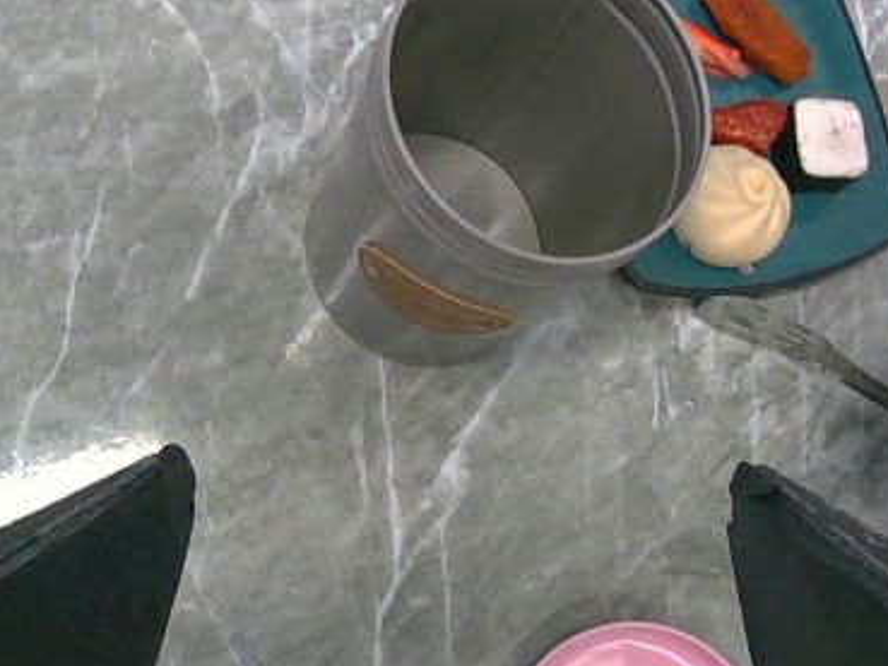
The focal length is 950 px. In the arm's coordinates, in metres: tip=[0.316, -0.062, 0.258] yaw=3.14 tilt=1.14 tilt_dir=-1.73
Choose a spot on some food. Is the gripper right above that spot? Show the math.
Food: at (764, 37)
Spot straight below the gripper: (290, 549)
Offset right in the image: about 0.215 m
Offset up in the image: about 0.256 m
Image right, in the arm's axes = (cos(yaw), sin(yaw)) = (cos(3.14), sin(3.14)) = (-1.000, 0.002)
Image up, in the arm's axes = (-sin(yaw), cos(yaw)) = (-0.002, -1.000)
Move = offset right * image right + offset up * image up = 0.215 * (-1.000, 0.002) + 0.256 * (-0.002, -1.000) = (-0.216, -0.256) m
Target = tip + move = (0.316, -0.062) + (-0.216, -0.256) = (0.100, -0.318) m
Distance to move = sqrt((-0.216)^2 + (-0.256)^2) = 0.335 m
Lined up (within 0.02 m)? 0.335 >= 0.02, so no
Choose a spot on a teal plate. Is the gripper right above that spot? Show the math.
Teal plate: at (848, 224)
Spot straight below the gripper: (290, 549)
Offset right in the image: about 0.265 m
Offset up in the image: about 0.166 m
Image right, in the arm's axes = (cos(yaw), sin(yaw)) = (cos(3.14), sin(3.14)) = (-1.000, 0.002)
Image up, in the arm's axes = (-sin(yaw), cos(yaw)) = (-0.002, -1.000)
Move = offset right * image right + offset up * image up = 0.265 * (-1.000, 0.002) + 0.166 * (-0.002, -1.000) = (-0.265, -0.165) m
Target = tip + move = (0.316, -0.062) + (-0.265, -0.165) = (0.051, -0.227) m
Distance to move = sqrt((-0.265)^2 + (-0.165)^2) = 0.312 m
Lined up (within 0.02 m)? 0.312 >= 0.02, so no
